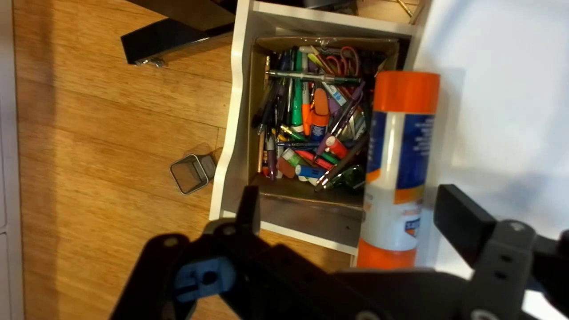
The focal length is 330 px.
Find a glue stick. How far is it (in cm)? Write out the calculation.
Location: (399, 171)
Edges: (366, 167), (426, 173)
Span in the image = sqrt((426 - 366)^2 + (173 - 167)^2) = 60 px
True span ≈ 3.2 cm
Depth = focal length * true span / span in the image = 330 * 3.2 / 60 = 17.6 cm
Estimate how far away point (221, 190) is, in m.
0.506
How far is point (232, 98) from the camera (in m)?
0.495
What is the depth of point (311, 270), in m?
0.088
